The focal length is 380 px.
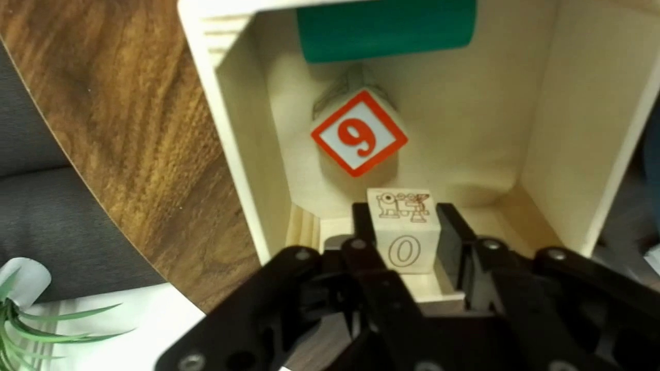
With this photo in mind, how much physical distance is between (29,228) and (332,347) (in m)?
0.89

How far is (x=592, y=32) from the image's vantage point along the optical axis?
13.5cm

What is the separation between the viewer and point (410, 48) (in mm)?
139

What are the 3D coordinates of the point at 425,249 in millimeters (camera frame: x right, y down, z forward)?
(39, 26, 160)

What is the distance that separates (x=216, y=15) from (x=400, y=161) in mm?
127

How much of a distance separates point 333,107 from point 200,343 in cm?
9.8

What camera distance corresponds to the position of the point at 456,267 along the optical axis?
0.457 ft

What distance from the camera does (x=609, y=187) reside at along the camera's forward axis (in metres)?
0.14

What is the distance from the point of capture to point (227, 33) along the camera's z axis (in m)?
0.10

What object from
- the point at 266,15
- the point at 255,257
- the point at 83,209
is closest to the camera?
the point at 266,15

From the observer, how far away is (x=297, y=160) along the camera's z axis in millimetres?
198

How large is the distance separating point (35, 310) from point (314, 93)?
1.13m

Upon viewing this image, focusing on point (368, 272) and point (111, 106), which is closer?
point (368, 272)

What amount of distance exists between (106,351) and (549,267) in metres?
1.04

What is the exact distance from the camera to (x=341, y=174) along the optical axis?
204 millimetres

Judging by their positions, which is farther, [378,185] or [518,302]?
[378,185]

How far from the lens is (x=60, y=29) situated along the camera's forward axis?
16.0cm

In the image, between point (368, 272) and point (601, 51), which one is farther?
point (601, 51)

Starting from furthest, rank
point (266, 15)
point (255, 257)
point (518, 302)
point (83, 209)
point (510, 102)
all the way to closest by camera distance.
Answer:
point (83, 209), point (255, 257), point (510, 102), point (266, 15), point (518, 302)

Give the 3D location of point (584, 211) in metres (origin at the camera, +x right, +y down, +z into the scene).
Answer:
(0.100, 0.010, 0.150)

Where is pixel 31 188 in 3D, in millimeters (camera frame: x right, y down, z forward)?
(-706, 5, 891)

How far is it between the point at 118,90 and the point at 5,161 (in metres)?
1.03

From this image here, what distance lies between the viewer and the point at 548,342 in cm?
7.6
